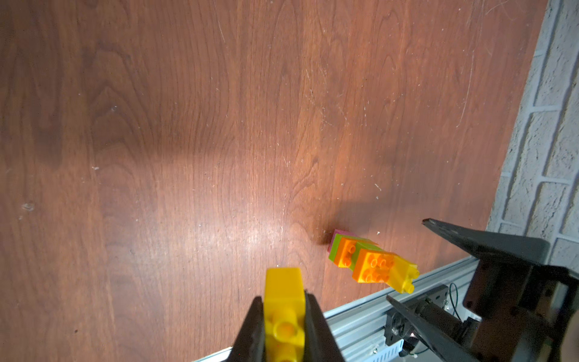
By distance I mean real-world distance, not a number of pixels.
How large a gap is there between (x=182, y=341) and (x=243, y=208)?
0.462 feet

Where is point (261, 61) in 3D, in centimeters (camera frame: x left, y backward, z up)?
(2.2, -18.8, 10.8)

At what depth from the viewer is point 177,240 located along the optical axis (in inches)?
7.28

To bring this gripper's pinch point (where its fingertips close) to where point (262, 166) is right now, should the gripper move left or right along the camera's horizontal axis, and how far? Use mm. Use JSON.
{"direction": "left", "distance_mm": 23}

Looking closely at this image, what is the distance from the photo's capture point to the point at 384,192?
306 mm

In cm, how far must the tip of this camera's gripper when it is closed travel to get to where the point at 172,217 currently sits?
13.3

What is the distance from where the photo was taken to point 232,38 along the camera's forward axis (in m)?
0.173

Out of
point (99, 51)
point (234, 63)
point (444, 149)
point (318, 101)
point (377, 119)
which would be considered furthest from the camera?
point (444, 149)

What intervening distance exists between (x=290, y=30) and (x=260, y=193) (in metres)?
0.152

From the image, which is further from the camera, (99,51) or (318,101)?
(318,101)

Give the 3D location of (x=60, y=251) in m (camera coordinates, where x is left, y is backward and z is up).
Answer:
(0.166, -0.149, -0.045)

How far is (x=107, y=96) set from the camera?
5.69 inches

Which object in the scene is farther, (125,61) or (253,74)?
(253,74)

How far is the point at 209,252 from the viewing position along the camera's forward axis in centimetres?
20.1

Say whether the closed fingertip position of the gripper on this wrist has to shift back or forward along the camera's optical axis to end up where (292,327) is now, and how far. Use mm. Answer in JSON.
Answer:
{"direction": "back", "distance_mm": 26}

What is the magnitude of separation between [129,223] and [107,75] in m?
0.104

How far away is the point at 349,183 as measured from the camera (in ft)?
0.883

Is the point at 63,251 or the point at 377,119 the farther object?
the point at 377,119

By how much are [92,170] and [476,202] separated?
669 millimetres

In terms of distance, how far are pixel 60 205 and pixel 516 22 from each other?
0.718 metres

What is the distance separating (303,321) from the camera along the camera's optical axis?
70 millimetres

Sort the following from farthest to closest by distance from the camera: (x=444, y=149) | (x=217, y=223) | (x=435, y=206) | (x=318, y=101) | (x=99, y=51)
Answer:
(x=435, y=206) > (x=444, y=149) > (x=318, y=101) > (x=217, y=223) > (x=99, y=51)

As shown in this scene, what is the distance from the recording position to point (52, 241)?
14.6cm

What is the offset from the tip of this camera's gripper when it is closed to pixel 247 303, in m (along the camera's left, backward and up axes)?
(0.043, -0.138, -0.075)

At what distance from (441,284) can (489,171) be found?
0.882 ft

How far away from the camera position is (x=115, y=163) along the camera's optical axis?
154mm

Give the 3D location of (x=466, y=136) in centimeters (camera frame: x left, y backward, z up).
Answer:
(-35.0, -38.9, 9.1)
